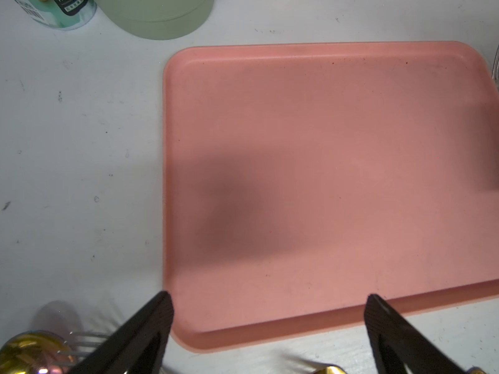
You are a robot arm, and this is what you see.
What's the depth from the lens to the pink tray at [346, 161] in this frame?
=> Approximately 22.4 cm
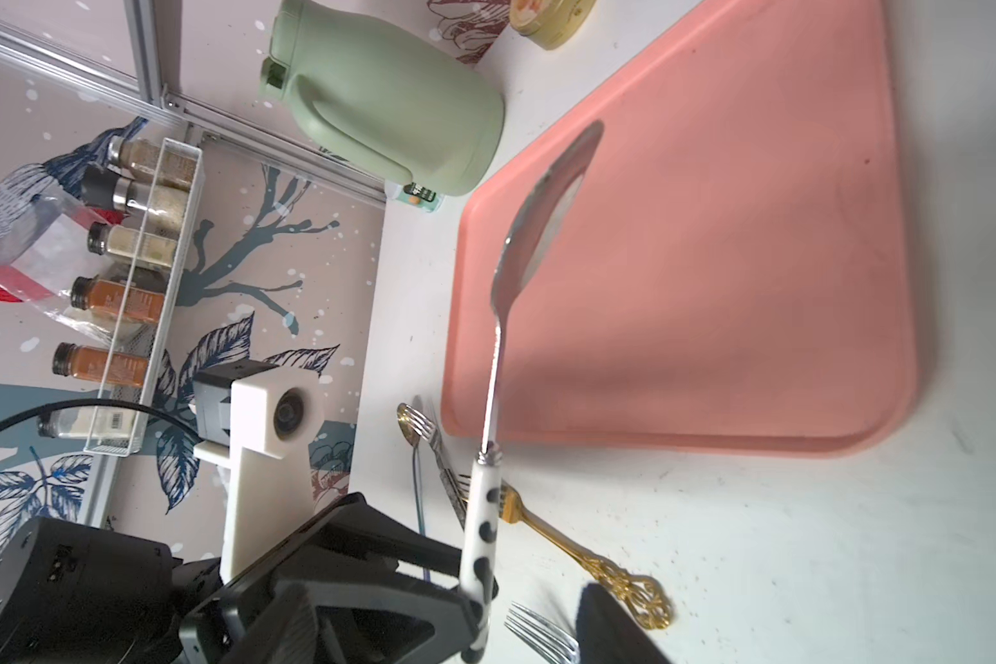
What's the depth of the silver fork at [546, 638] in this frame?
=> Approximately 31.7 cm
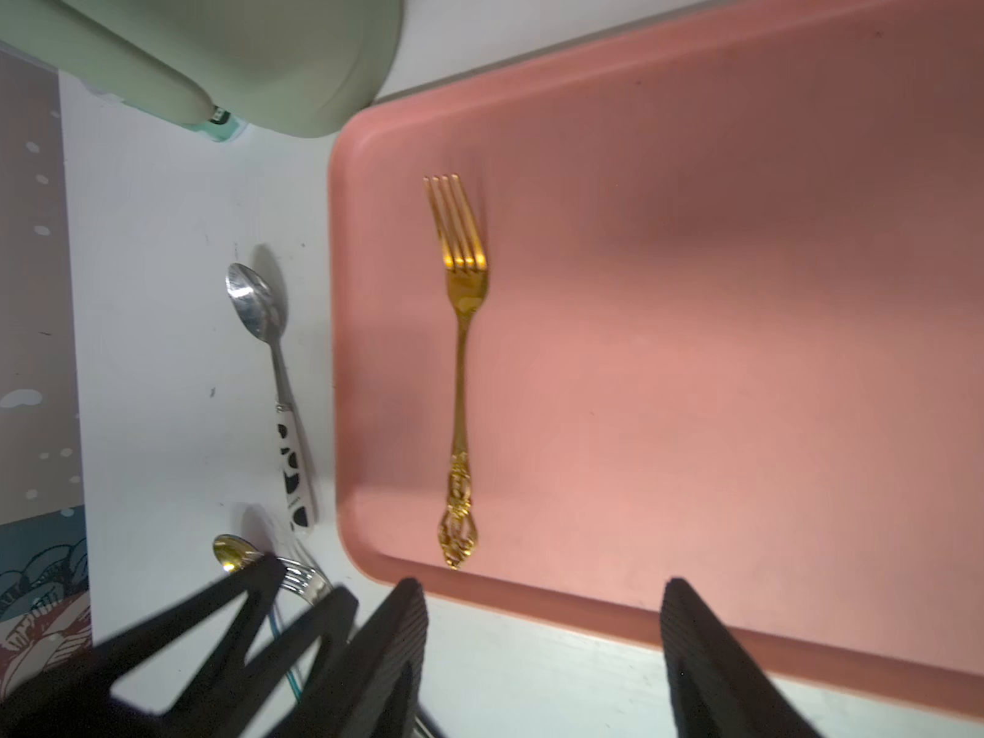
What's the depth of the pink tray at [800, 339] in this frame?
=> Approximately 18.1 cm
